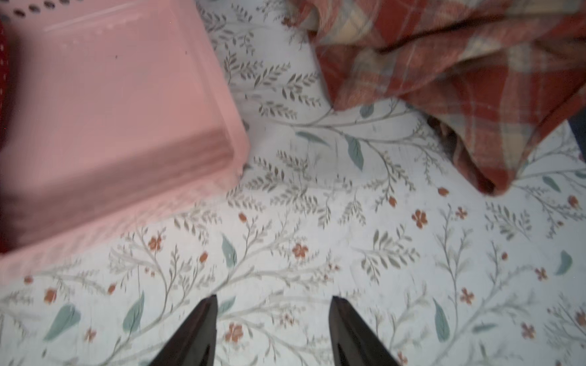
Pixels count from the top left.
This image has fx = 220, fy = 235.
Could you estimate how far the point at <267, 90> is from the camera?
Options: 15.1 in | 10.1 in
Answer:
10.1 in
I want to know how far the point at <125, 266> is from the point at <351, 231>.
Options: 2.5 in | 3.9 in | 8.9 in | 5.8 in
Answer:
8.9 in
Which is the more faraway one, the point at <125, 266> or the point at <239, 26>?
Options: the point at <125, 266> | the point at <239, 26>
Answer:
the point at <239, 26>
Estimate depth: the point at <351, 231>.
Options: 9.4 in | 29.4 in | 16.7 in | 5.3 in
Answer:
9.4 in
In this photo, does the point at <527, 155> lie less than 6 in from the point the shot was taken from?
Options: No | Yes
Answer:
No
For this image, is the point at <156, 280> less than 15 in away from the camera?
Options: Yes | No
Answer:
Yes
